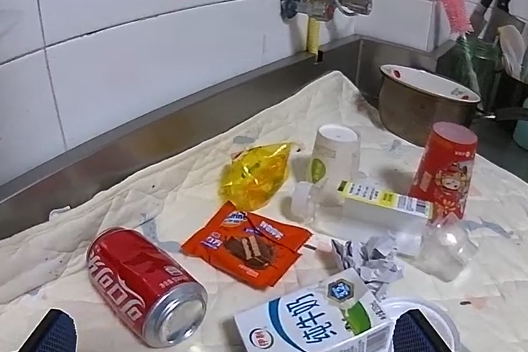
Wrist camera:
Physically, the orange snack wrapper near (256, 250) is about 3.9 inches in length.
